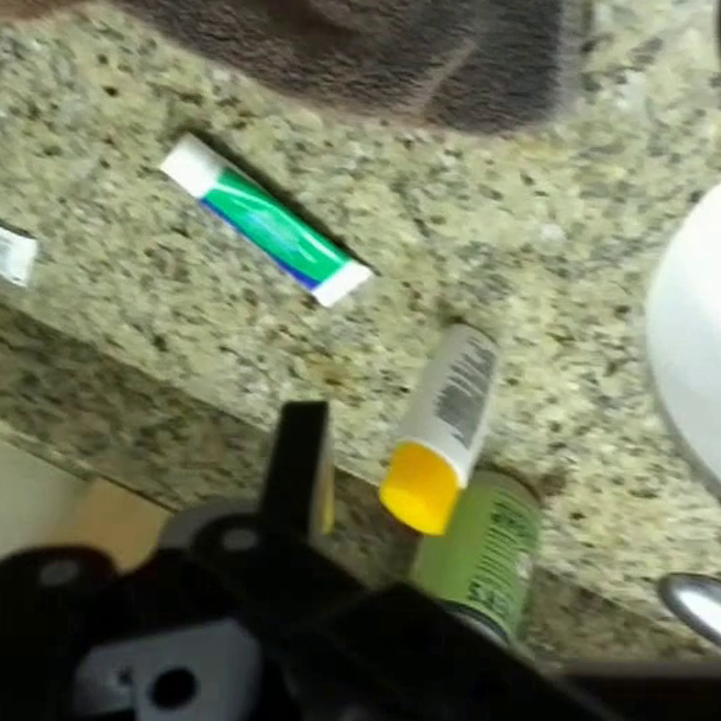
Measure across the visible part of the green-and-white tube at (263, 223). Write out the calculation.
True size ≈ 11.5 cm
Opposite edges: (171, 153), (351, 291)
Size in pixels = √((351 − 171)² + (291 − 153)²) = 227 px
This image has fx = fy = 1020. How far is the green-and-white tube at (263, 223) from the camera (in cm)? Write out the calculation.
Distance = focal length × true size / size in pixels = 1020 × 11.5 / 227 = 51.7 cm
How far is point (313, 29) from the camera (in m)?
0.401
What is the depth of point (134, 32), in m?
0.480
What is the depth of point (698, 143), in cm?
43.8
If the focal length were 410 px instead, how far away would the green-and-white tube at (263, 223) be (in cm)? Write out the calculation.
Distance = focal length × true size / size in pixels = 410 × 11.5 / 227 = 20.8 cm
